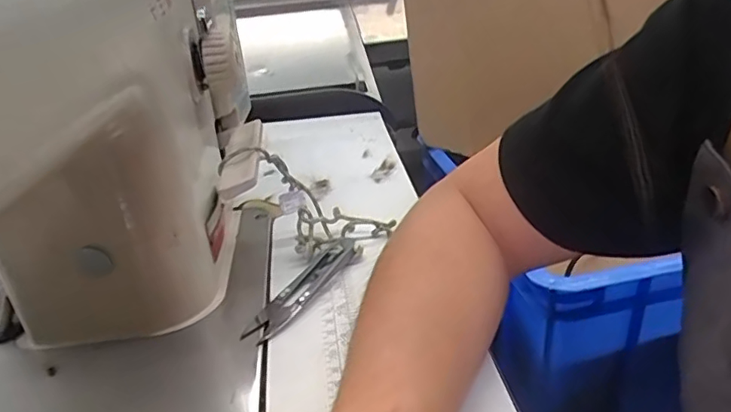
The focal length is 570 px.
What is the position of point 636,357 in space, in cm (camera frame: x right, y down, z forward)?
(24.5, 13.7, 51.5)

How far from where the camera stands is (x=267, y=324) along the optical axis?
0.335 meters

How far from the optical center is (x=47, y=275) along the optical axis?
12.09 inches

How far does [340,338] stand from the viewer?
32.3cm

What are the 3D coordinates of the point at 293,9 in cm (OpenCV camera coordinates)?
(-12.7, -34.7, 100.8)

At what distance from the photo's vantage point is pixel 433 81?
28.86 inches

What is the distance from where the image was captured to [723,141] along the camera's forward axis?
0.736 ft

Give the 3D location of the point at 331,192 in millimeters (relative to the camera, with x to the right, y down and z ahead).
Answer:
(-29, -11, 483)

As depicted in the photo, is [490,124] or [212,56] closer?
[212,56]

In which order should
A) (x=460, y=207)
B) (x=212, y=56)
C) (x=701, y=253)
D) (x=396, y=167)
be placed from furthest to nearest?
1. (x=396, y=167)
2. (x=212, y=56)
3. (x=460, y=207)
4. (x=701, y=253)

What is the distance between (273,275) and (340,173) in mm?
156

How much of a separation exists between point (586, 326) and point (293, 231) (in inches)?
10.17

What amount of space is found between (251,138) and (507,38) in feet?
1.644

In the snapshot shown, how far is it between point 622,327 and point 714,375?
0.318 m

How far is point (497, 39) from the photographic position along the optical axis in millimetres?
781

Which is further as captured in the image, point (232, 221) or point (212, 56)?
point (232, 221)

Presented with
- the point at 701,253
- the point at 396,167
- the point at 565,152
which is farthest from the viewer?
the point at 396,167

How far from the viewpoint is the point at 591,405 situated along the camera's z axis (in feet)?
1.753

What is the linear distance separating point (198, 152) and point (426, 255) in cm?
21.5

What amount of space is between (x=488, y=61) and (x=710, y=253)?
590 mm

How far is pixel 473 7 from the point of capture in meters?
0.754

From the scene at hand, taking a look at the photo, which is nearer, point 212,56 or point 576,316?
point 212,56

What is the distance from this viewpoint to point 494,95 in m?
0.795
